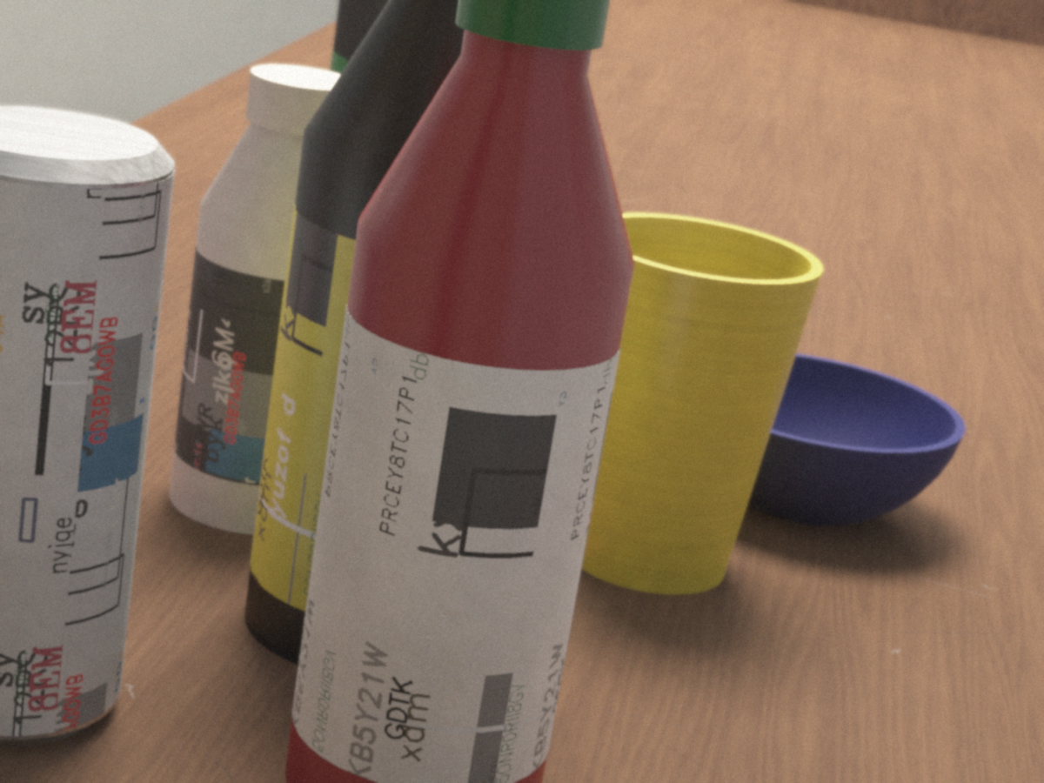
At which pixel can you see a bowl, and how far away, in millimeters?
[856,420], 714 millimeters

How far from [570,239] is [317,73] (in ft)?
0.639

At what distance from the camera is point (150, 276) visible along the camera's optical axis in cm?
44.1

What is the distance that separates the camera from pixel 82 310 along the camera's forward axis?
428 millimetres

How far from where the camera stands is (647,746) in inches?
20.00

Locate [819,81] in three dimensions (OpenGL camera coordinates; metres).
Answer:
(0.220, 0.230, -1.544)

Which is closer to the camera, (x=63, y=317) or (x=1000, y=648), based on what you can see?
(x=63, y=317)

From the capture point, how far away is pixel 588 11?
0.407 meters

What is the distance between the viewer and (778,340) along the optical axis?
57.4 cm

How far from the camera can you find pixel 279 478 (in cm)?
51.4

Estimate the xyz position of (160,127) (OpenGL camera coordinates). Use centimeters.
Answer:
(-18.4, 13.5, -106.3)

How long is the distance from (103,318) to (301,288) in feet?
0.250

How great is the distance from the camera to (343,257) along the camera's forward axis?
1.601 feet

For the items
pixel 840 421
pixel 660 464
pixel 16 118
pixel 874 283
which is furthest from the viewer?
pixel 874 283

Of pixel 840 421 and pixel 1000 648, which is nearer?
pixel 1000 648

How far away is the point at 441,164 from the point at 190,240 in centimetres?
47.7

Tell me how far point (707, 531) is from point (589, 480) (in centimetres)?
16.2

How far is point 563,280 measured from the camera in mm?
409
